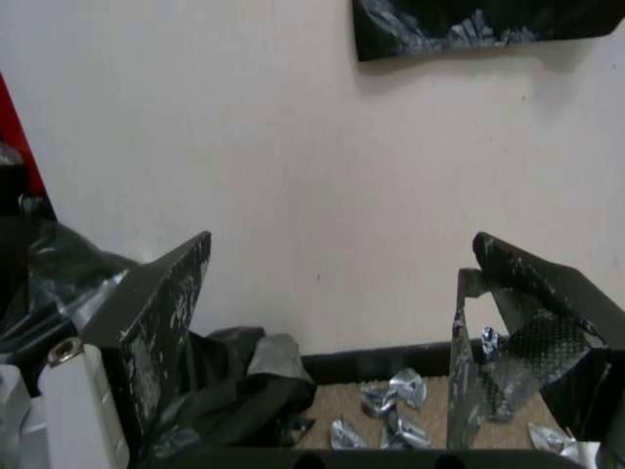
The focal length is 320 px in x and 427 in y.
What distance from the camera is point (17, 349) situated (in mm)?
319

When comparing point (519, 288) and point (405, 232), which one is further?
point (405, 232)

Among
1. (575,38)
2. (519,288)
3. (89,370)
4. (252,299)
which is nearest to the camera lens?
(89,370)

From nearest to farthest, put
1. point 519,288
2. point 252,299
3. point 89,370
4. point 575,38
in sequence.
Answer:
point 89,370
point 519,288
point 575,38
point 252,299

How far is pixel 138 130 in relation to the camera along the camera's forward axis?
0.411 meters

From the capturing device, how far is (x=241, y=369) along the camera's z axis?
40.6cm

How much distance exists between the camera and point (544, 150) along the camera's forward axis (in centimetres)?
42.7

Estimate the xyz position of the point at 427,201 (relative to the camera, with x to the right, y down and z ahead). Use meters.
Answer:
(0.158, -0.038, 0.453)

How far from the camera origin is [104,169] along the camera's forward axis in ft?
1.408

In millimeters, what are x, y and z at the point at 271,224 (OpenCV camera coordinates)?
(-63, -14, 462)

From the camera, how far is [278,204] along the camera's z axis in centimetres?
45.0

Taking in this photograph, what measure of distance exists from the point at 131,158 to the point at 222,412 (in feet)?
0.906

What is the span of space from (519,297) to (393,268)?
0.398m

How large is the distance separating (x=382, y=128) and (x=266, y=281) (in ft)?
0.785

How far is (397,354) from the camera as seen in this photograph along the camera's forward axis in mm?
551

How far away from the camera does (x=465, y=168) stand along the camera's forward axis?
0.436m

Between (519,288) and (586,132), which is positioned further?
(586,132)

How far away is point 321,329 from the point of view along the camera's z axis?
1.747 feet

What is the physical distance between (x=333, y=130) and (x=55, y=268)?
14.35 inches

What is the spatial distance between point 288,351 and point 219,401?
13.3 cm

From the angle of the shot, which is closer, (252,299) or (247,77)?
(247,77)

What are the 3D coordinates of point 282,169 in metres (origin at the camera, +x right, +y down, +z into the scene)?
(-0.044, -0.069, 0.432)

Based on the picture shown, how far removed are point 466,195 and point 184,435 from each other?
1.356ft
